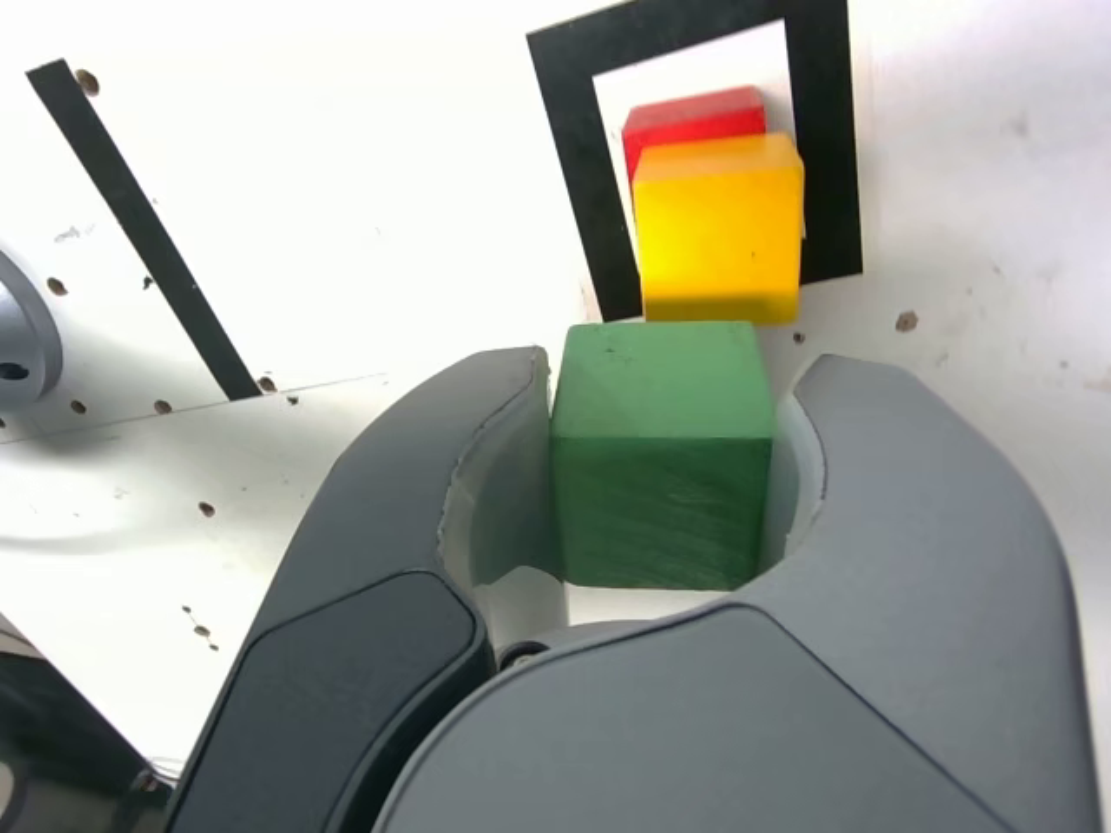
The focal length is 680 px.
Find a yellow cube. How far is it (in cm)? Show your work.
Pixel: (716, 203)
Opposite edges: (637, 228), (801, 228)
Apparent size = 801 - 637 = 164 px
Actual size: about 3.9 cm
Depth = focal length * actual size / apparent size = 680 * 3.9 / 164 = 16.2 cm
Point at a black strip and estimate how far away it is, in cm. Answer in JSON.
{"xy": [78, 122], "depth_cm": 26.4}
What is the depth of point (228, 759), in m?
0.061
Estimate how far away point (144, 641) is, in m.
0.461
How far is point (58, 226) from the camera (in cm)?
29.2
